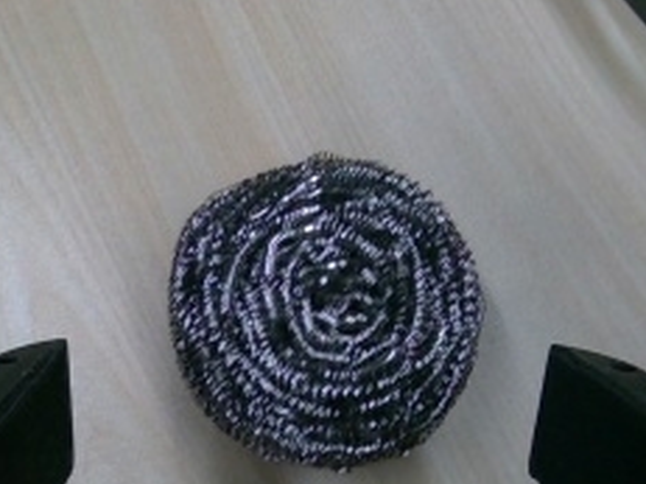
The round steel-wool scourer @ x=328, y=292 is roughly 6 centimetres across.
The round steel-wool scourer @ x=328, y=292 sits 11 centimetres from the camera.
